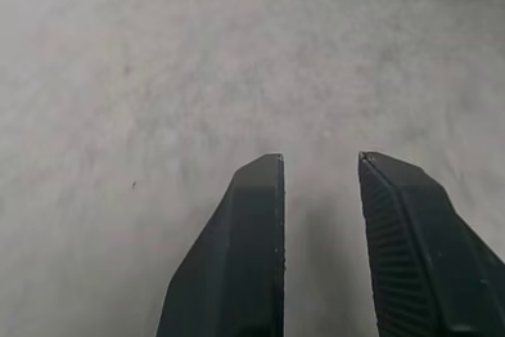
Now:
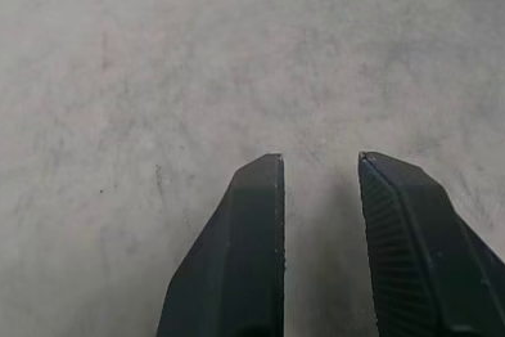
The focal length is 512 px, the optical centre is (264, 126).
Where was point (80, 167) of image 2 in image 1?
[113, 163]
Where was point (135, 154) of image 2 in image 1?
[162, 150]
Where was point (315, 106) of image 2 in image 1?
[318, 103]
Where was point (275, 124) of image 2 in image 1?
[284, 120]
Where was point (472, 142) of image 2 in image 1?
[456, 131]
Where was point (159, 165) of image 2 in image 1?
[184, 159]
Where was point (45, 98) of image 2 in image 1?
[74, 102]
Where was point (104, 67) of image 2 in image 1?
[126, 73]
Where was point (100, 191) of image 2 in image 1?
[133, 183]
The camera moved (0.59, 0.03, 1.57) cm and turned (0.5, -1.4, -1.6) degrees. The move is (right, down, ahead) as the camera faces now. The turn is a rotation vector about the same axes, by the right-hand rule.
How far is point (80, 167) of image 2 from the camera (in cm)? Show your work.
Match in image 1: (113, 163)
Lens distortion: small
Without the rotation = (113, 163) rotated by (-0.5, 1.4, 1.6) degrees = (125, 163)
Parallax in x = 125 - 80 = 45 px
Pixels from centre = 125 - 264 = -139 px
Depth = (focal length * move right - pixels from centre * move ahead) / parallax = (512 * 0.59 - (-139) * 1.57) / 45 = (302.08 - (-218.23)) / 45 = 520.31 / 45 = 11.6 cm
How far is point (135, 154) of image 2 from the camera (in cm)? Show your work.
Match in image 1: (162, 150)
Lens distortion: small
Without the rotation = (162, 150) rotated by (-0.5, 1.4, 1.6) degrees = (174, 152)
Parallax in x = 174 - 135 = 39 px
Pixels from centre = 174 - 264 = -90 px
Depth = (focal length * move right - pixels from centre * move ahead) / parallax = (512 * 0.59 - (-90) * 1.57) / 39 = (302.08 - (-141.3)) / 39 = 443.38 / 39 = 11.4 cm
